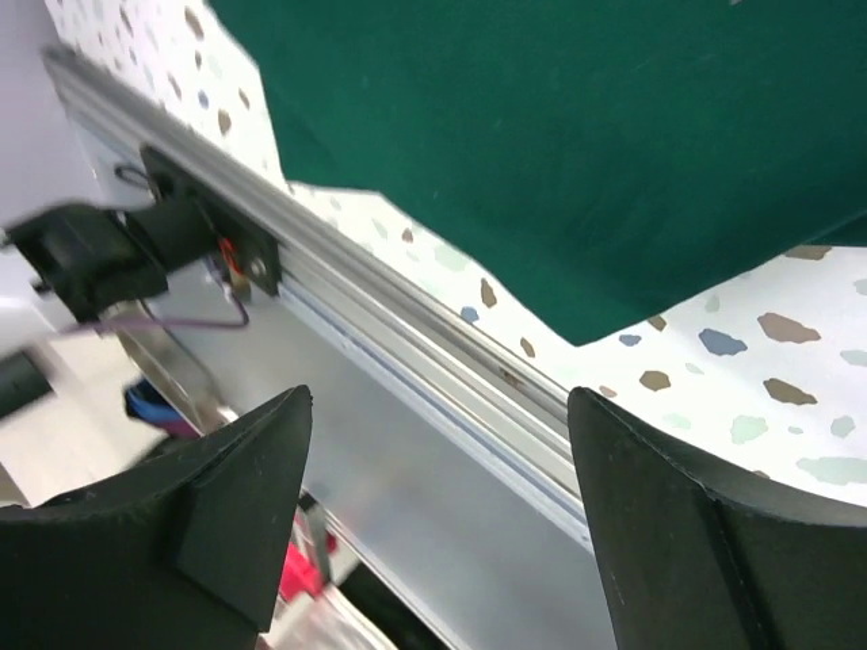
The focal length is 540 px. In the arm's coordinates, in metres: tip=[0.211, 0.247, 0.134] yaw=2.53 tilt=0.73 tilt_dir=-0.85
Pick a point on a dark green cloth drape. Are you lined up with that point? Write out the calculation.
Dark green cloth drape: pixel (621, 155)
Where the gripper would land if it went straight down: (563, 290)
Offset right in the picture ≈ 0.017 m
Offset up in the picture ≈ 0.058 m
Picture right, in the arm's axes = (cos(yaw), sin(yaw)) = (cos(2.53), sin(2.53)) = (-0.819, 0.574)
Picture up, in the arm's axes = (-sin(yaw), cos(yaw)) = (-0.574, -0.819)
Move = offset right · picture right + offset up · picture up = 0.017 · (-0.819, 0.574) + 0.058 · (-0.574, -0.819) = (-0.047, -0.038) m
Goal = tip + move = (0.211, 0.247) + (-0.047, -0.038) = (0.164, 0.209) m
Length of the move = √((-0.047)² + (-0.038)²) = 0.060 m
Lined up (within 0.02 m)? 0.060 ≥ 0.02, so no
